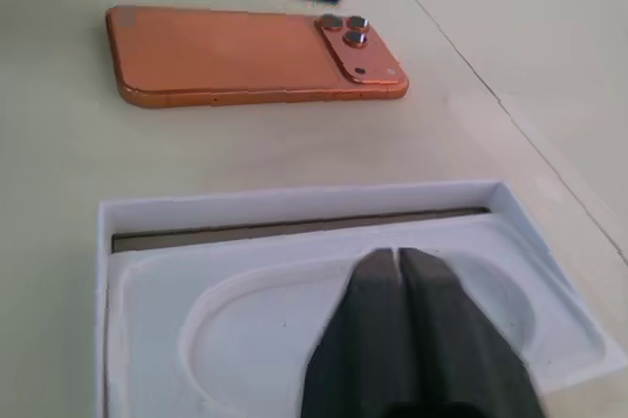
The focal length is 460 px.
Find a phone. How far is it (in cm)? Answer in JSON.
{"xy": [339, 66], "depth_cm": 28.0}
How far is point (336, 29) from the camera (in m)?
0.297
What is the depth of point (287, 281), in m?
0.178
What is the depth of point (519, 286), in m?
0.199
